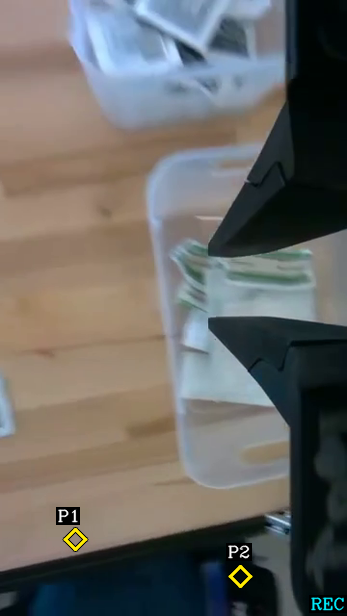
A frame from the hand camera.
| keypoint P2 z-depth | 60 centimetres |
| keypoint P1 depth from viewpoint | 27 centimetres |
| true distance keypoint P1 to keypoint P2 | 51 centimetres |
